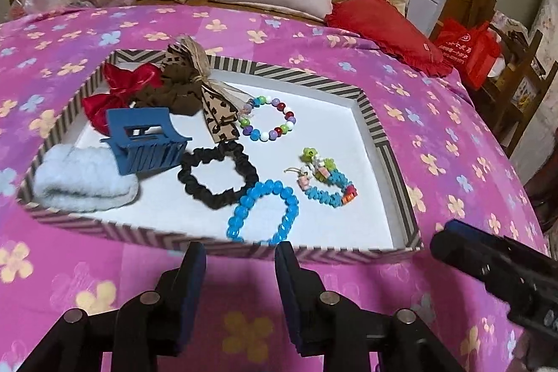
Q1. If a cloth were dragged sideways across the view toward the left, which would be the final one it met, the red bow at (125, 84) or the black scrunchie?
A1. the red bow

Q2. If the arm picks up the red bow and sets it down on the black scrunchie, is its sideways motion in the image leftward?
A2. no

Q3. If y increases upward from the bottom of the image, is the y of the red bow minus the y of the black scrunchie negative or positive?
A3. positive

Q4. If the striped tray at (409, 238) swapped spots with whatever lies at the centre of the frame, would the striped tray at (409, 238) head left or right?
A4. left

